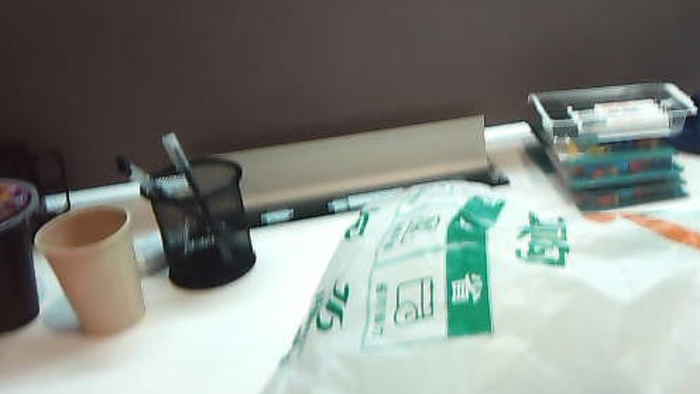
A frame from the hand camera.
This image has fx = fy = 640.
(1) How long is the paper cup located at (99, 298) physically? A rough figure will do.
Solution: ~11 cm.
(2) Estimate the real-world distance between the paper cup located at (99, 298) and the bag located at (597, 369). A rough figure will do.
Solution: ~44 cm.
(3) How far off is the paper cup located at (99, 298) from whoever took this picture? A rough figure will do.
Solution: ~54 cm.
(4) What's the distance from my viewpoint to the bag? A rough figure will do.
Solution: ~28 cm.
